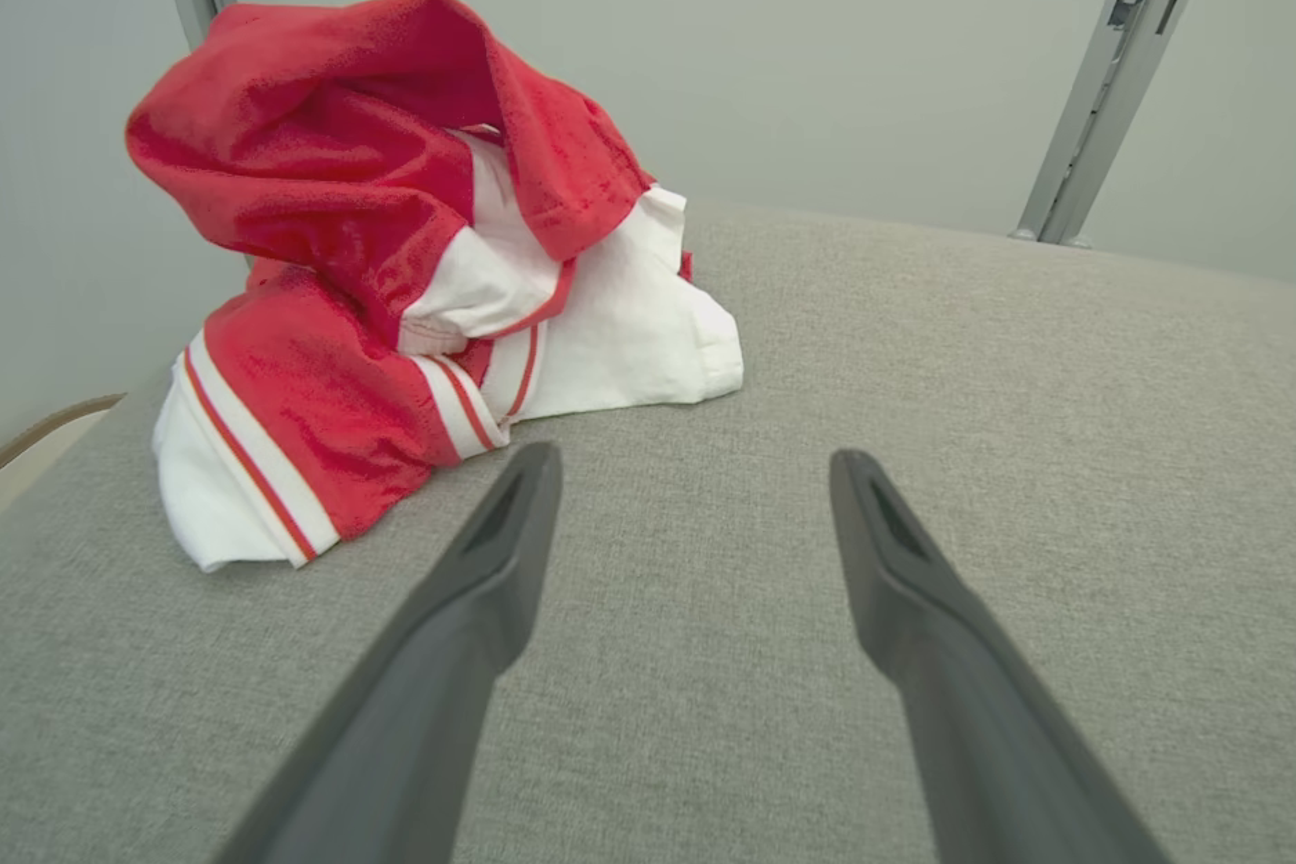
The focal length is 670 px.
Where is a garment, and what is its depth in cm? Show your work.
Position in the image: (469, 300)
Edge pixels: (284, 7), (465, 456)
Size in the image = √((465 - 284)² + (456 - 7)²) = 484 px
Actual size ≈ 16.3 cm
Distance from the camera = focal length × actual size / size in the image = 670 × 16.3 / 484 = 22.6 cm
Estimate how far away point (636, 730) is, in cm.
19.9
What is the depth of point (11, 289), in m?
0.529
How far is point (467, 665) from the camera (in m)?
0.071
